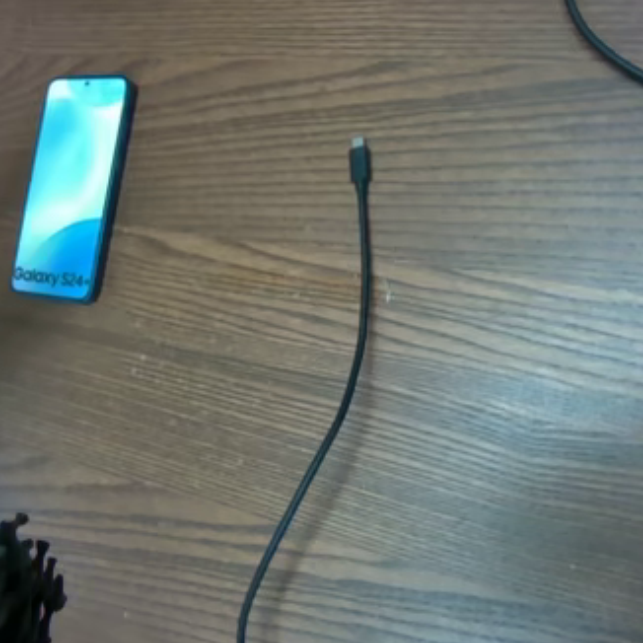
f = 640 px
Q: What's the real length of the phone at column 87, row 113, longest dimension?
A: 6.1 in
